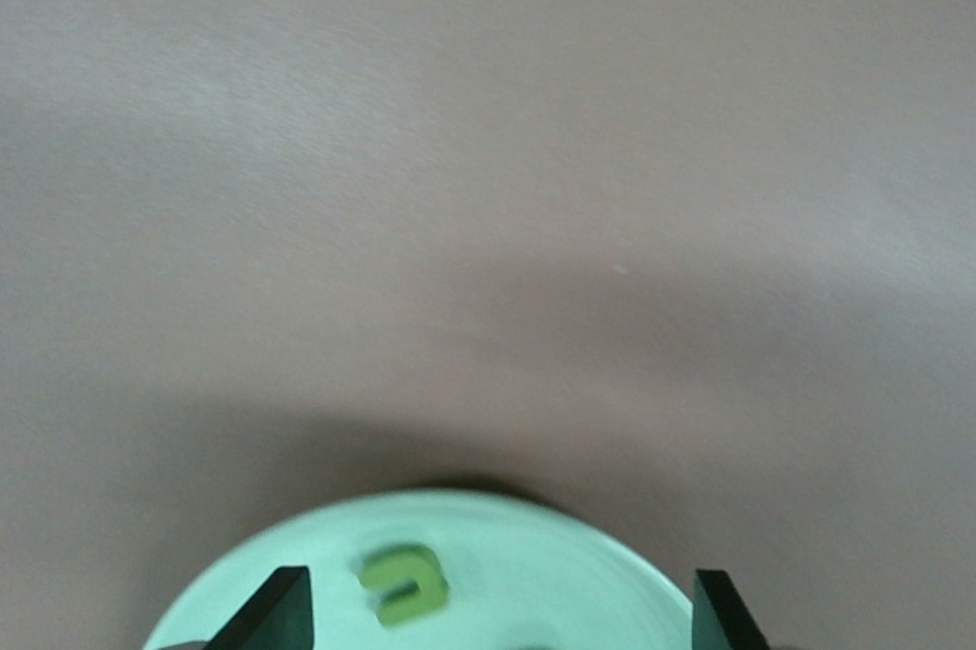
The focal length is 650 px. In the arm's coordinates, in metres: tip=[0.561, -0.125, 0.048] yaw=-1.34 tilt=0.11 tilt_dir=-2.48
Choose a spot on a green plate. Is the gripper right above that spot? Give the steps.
Green plate: pixel (535, 578)
Spot straight below the gripper: (504, 526)
Error right in the picture ≈ 0.010 m
Error up in the picture ≈ -0.022 m
Picture right, in the arm's axes = (cos(yaw), sin(yaw)) = (cos(-1.34), sin(-1.34)) = (0.229, -0.973)
Picture up, in the arm's axes = (-sin(yaw), cos(yaw)) = (0.973, 0.229)
Move = error right · picture right + error up · picture up = 0.010 · (0.229, -0.973) + (-0.022) · (0.973, 0.229) = (-0.019, -0.015) m
Goal = tip + move = (0.561, -0.125) + (-0.019, -0.015) = (0.542, -0.140) m
Distance to move = √((-0.019)² + (-0.015)²) = 0.024 m
Lined up (within 0.02 m)? 0.024 ≥ 0.02, so no
